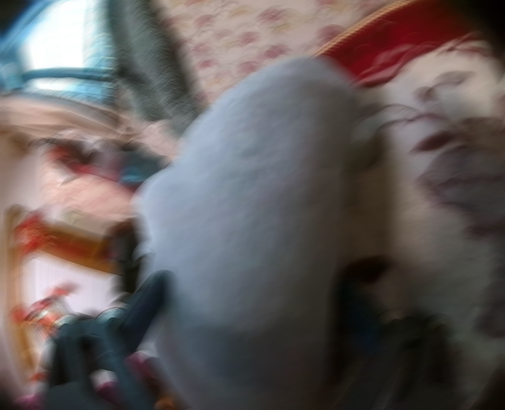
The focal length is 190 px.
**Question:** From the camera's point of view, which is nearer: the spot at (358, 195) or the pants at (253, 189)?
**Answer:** the pants at (253, 189)

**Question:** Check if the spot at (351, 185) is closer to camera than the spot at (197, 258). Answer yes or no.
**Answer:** no

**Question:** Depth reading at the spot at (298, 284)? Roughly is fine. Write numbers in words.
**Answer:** seven centimetres

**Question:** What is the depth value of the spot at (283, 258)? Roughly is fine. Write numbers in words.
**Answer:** seven centimetres

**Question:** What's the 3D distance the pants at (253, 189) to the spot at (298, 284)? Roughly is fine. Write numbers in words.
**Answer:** four centimetres

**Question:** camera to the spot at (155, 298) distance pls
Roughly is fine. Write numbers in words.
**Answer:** eight centimetres

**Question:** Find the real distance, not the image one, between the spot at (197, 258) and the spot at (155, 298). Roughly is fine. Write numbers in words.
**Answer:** three centimetres

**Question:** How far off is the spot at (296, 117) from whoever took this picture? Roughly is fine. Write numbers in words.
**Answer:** eight centimetres

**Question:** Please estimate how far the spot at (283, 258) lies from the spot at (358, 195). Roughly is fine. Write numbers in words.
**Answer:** eight centimetres

